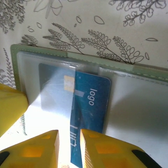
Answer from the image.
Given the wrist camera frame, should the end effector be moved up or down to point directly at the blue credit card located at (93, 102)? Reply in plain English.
Pointing the TCP at the blue credit card located at (93, 102) means moving it in the image up.
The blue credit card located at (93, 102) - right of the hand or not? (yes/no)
Yes.
